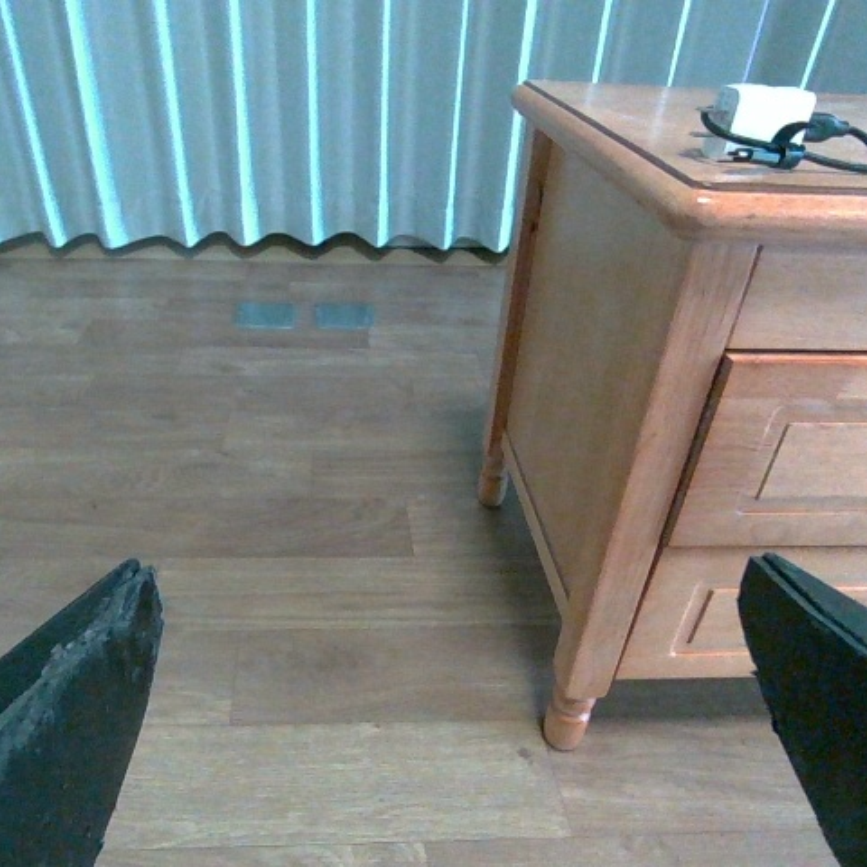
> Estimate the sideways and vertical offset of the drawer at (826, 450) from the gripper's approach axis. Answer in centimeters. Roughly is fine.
Right: 27 centimeters; down: 16 centimeters.
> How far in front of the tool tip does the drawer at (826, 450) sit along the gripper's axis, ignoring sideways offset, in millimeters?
Roughly 303 millimeters.
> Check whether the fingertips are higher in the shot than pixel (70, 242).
No.
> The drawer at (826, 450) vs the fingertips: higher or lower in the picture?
Higher.
